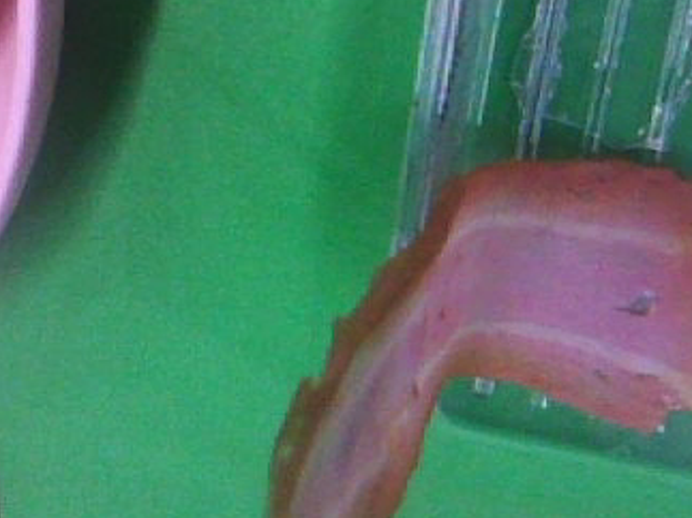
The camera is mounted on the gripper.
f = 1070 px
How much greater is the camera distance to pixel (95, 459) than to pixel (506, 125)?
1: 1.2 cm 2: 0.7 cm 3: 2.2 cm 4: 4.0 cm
4
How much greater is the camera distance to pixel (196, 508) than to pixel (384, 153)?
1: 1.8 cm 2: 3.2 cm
2
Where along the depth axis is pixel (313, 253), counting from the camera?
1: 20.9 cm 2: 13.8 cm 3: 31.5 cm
1
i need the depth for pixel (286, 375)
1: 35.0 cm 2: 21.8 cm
2
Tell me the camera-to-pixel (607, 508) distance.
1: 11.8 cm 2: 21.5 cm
2
